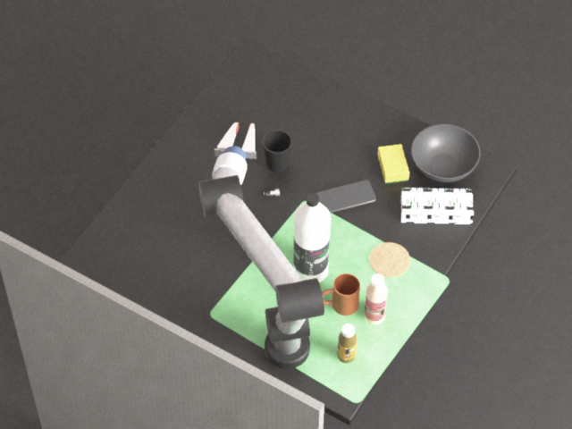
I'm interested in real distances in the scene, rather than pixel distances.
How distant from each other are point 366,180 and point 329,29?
127.4 cm

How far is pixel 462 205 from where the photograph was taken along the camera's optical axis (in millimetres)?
4082

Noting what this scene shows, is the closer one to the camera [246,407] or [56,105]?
[246,407]

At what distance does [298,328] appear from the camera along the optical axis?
3.681 metres

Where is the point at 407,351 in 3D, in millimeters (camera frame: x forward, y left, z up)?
(4598, -356, -401)

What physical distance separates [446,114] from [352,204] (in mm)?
1091

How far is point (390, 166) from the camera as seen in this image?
4.158m

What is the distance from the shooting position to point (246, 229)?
3.584m

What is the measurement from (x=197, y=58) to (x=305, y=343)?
1.669 meters

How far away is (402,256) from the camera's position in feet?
13.230

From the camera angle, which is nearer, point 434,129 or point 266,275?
point 266,275

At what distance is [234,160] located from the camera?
3749mm

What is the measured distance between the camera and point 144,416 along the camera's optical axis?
396.9 centimetres

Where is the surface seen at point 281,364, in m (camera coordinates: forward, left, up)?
(3.824, 0.012, -0.363)

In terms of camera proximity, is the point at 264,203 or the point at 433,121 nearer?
the point at 264,203

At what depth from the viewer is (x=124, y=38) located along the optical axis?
5298mm

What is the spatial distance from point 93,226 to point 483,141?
1.509 meters
